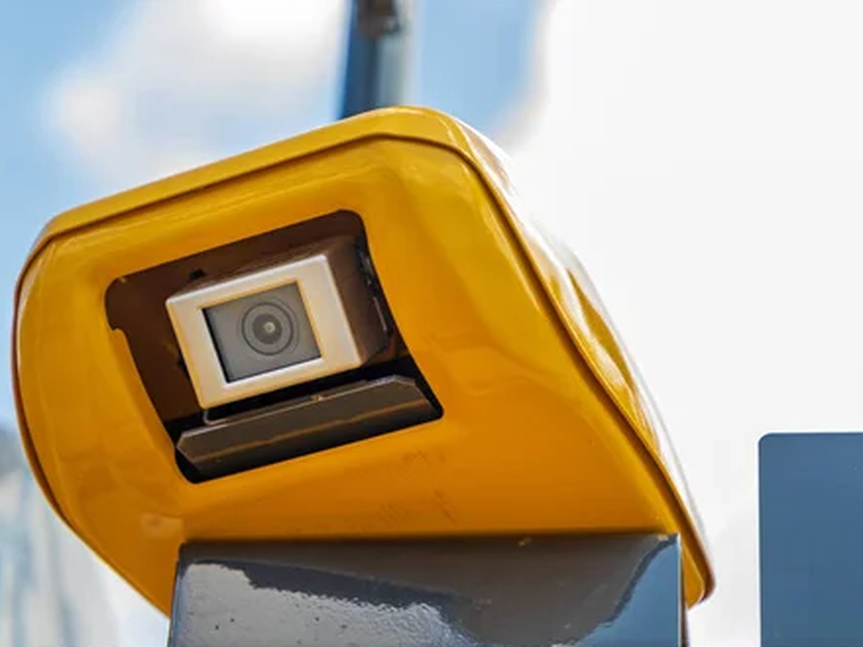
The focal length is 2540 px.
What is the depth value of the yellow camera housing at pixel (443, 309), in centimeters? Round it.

95 cm

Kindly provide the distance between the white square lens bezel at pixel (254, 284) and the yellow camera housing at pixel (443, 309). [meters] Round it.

0.07 m

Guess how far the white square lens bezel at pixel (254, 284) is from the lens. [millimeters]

961 mm

